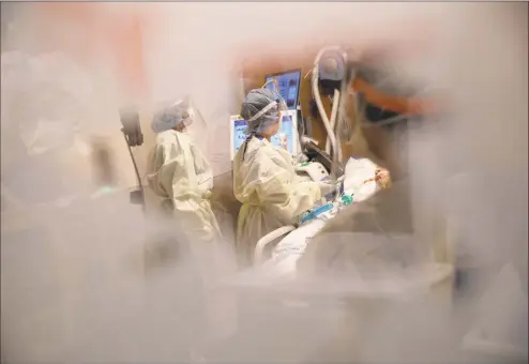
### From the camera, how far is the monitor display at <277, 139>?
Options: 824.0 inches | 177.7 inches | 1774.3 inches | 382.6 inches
177.7 inches

